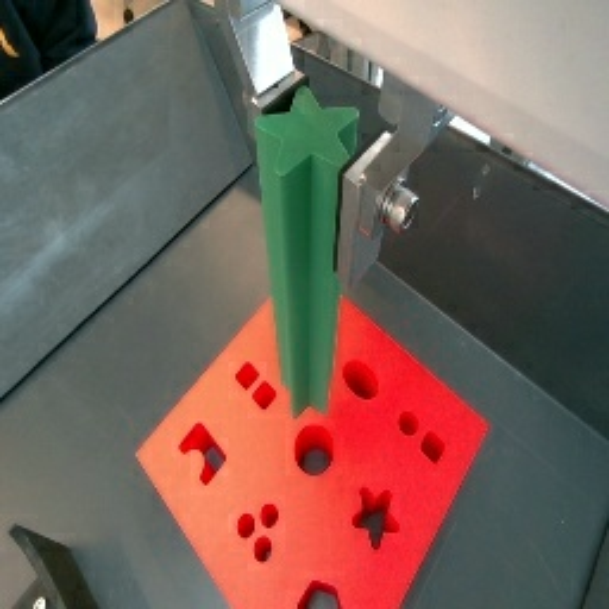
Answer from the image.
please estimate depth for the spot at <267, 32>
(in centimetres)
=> 12.4 centimetres
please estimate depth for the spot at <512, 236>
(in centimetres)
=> 35.0 centimetres
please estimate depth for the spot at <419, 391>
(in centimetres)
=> 35.1 centimetres
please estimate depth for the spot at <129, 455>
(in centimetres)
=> 39.1 centimetres
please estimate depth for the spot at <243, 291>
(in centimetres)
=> 47.9 centimetres
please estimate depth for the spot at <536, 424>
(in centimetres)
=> 37.9 centimetres
